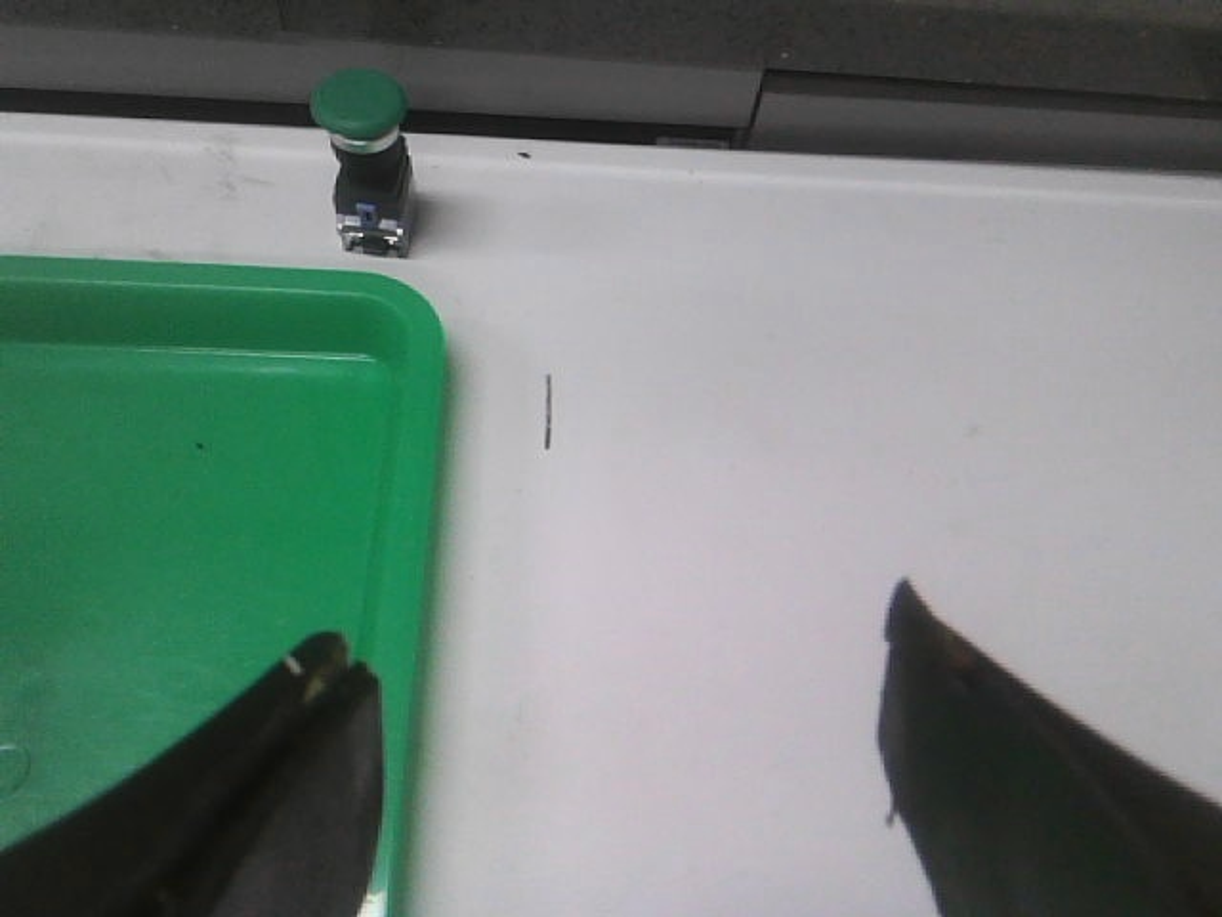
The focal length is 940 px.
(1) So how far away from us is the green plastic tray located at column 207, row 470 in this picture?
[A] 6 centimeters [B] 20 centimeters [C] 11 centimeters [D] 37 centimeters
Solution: D
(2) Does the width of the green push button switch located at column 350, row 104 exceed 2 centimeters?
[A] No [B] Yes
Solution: B
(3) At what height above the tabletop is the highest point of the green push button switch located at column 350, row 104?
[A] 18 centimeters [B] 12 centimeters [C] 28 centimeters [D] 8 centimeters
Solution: D
